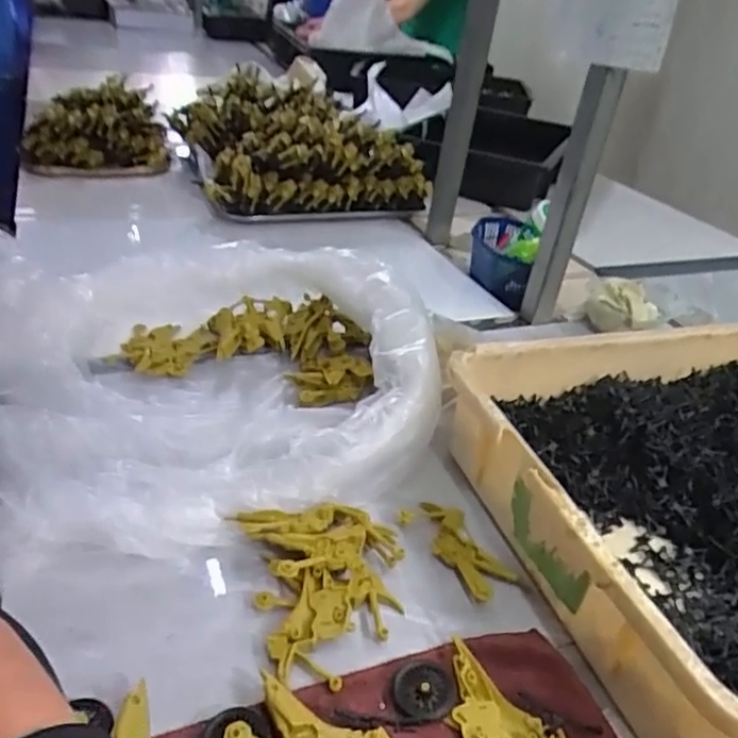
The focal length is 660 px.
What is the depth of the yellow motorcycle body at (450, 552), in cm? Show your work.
Opposite edges: (401, 510), (490, 599)
Actual span ≈ 9.7 cm
Apparent span = √((490 - 401)² + (599 - 510)²) = 126 px
Distance = focal length · actual span / apparent span = 660 · 9.7 / 126 = 50.8 cm
